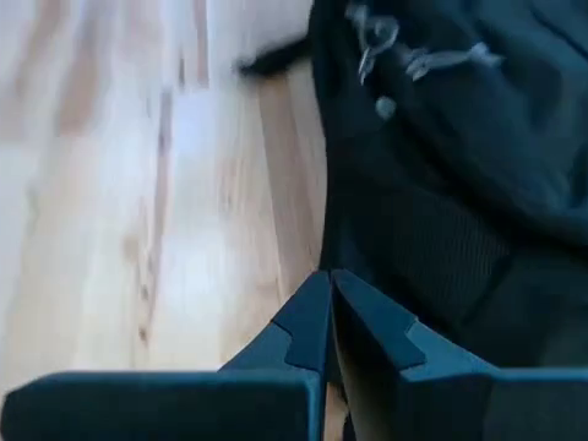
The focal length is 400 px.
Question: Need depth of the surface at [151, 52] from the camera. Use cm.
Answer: 38 cm.

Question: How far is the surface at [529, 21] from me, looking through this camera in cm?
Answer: 31 cm.

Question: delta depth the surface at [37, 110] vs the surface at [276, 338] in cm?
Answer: 26 cm.

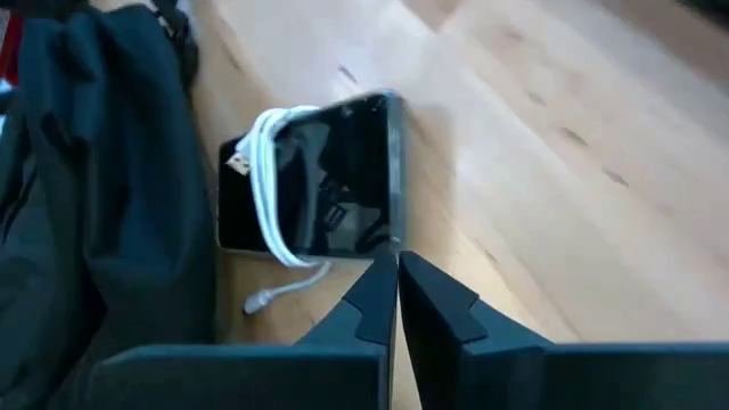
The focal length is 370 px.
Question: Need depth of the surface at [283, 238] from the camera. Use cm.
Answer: 19 cm.

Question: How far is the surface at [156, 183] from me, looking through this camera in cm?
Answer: 23 cm.

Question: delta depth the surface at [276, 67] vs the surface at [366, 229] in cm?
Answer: 7 cm.

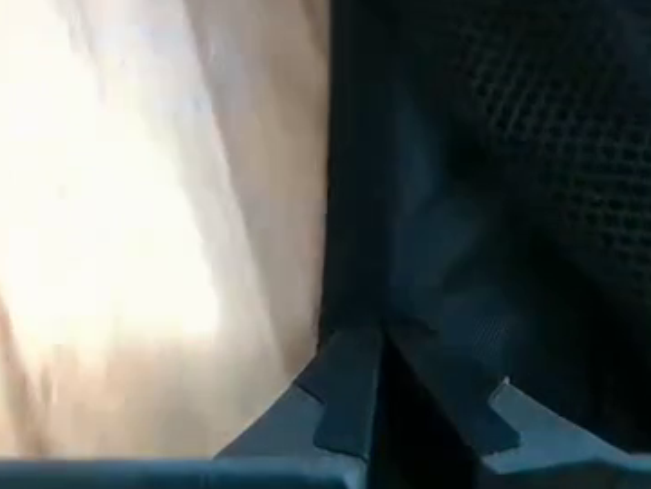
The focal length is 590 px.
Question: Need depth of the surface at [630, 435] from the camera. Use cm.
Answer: 13 cm.

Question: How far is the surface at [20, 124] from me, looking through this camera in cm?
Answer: 9 cm.

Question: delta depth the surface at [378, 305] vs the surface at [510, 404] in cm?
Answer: 5 cm.

